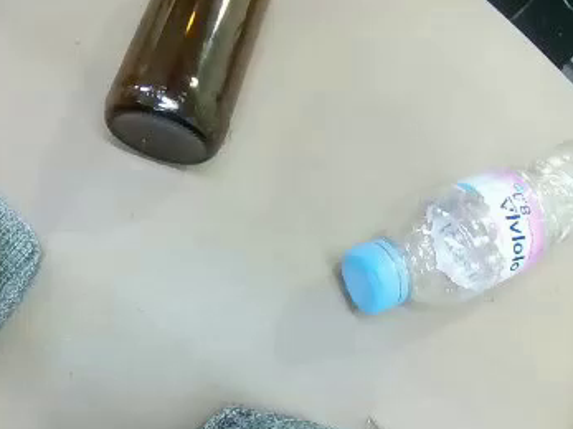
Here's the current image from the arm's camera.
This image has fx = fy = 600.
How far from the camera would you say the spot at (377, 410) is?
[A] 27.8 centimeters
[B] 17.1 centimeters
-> A
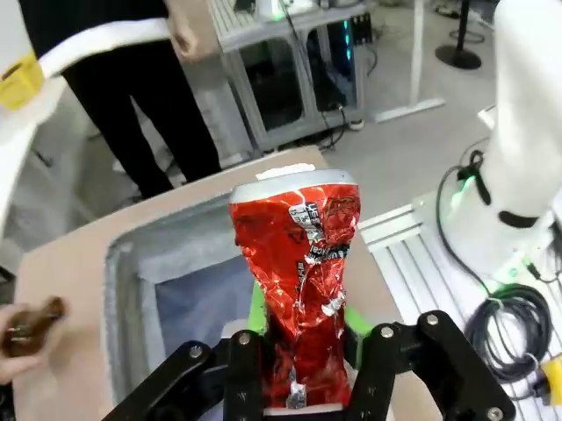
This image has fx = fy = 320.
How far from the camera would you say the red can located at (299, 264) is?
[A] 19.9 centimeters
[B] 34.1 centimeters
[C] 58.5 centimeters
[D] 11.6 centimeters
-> D
